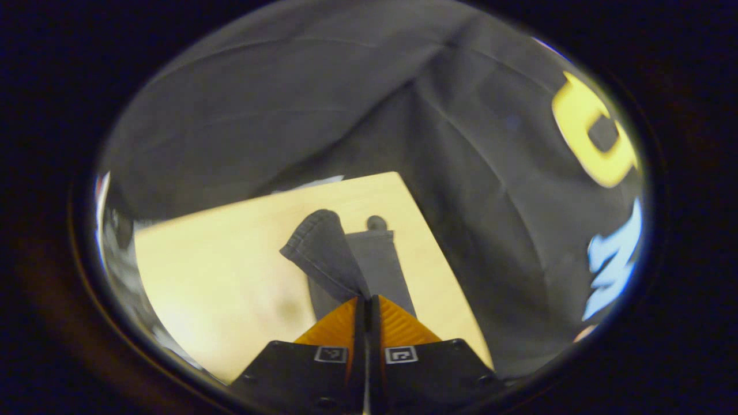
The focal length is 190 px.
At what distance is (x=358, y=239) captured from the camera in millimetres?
403

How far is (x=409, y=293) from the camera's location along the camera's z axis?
1.202ft

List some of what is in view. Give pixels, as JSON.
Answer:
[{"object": "table", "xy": [219, 276]}]
